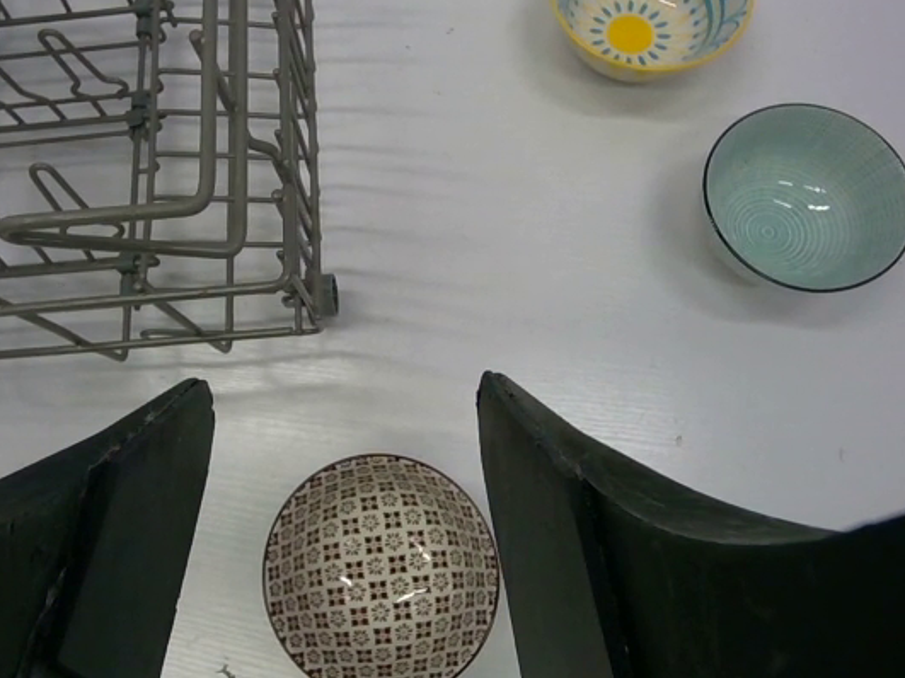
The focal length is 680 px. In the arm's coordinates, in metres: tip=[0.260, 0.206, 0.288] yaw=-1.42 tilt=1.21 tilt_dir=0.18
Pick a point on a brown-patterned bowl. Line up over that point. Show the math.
Brown-patterned bowl: at (382, 576)
Going straight down, the gripper lands at: (395, 474)
Error right in the picture ≈ -0.011 m
Error up in the picture ≈ -0.052 m
Picture right, in the arm's axes = (cos(yaw), sin(yaw)) = (cos(-1.42), sin(-1.42)) = (0.150, -0.989)
Picture up, in the arm's axes = (-sin(yaw), cos(yaw)) = (0.989, 0.150)
Move = error right · picture right + error up · picture up = -0.011 · (0.150, -0.989) + (-0.052) · (0.989, 0.150) = (-0.053, 0.003) m
Target = tip + move = (0.260, 0.206) + (-0.053, 0.003) = (0.207, 0.209) m
Length of the move = √((-0.053)² + 0.003²) = 0.053 m
Lined up to begin with (within 0.02 m)? 0.053 ≥ 0.02, so no
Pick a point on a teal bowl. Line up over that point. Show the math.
Teal bowl: at (807, 198)
Going straight down, the gripper lands at: (395, 474)
Error right in the picture ≈ 0.250 m
Error up in the picture ≈ 0.158 m
Picture right, in the arm's axes = (cos(yaw), sin(yaw)) = (cos(-1.42), sin(-1.42)) = (0.150, -0.989)
Picture up, in the arm's axes = (-sin(yaw), cos(yaw)) = (0.989, 0.150)
Move = error right · picture right + error up · picture up = 0.250 · (0.150, -0.989) + 0.158 · (0.989, 0.150) = (0.194, -0.224) m
Target = tip + move = (0.260, 0.206) + (0.194, -0.224) = (0.454, -0.018) m
Length of the move = √(0.194² + (-0.224)²) = 0.296 m
Lined up to begin with (within 0.02 m)? 0.296 ≥ 0.02, so no
